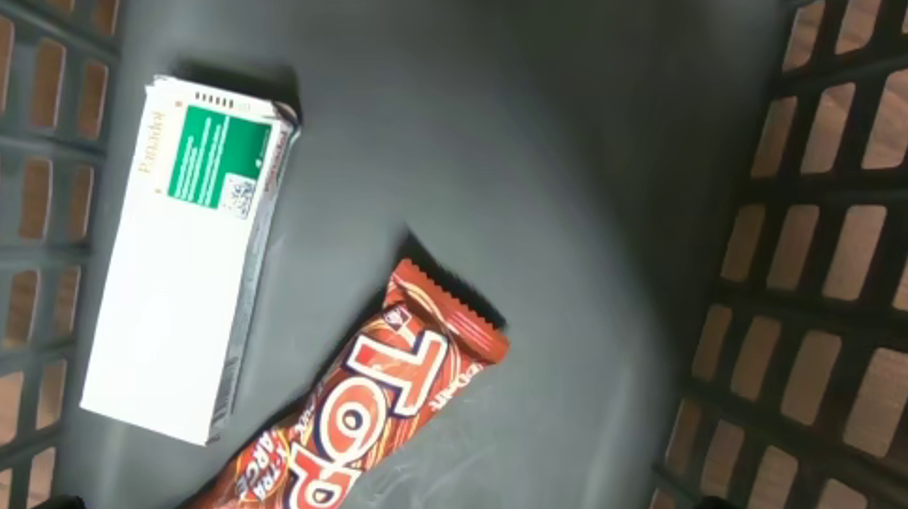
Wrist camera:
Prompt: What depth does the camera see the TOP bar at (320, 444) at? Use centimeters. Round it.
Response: 23 cm

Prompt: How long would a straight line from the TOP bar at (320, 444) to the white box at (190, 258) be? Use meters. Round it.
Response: 0.08 m

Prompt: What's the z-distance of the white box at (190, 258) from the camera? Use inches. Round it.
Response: 9 in

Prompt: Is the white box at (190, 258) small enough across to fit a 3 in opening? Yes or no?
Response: yes

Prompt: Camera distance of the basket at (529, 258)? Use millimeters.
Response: 241 mm

